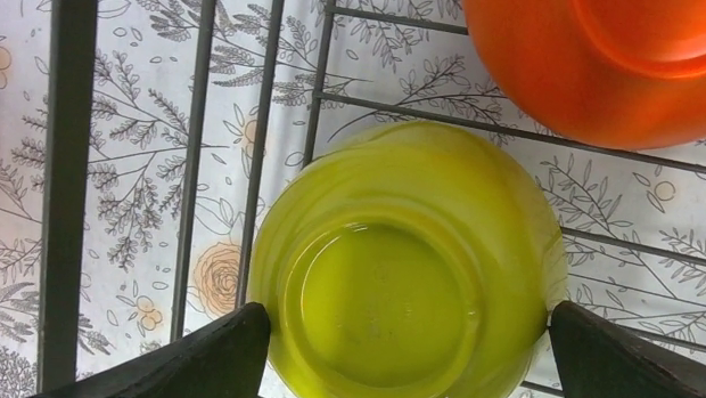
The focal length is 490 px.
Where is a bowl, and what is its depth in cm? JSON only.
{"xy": [409, 271], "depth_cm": 13.5}
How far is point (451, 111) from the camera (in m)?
0.197
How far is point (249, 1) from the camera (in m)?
0.206
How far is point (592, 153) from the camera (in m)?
0.189
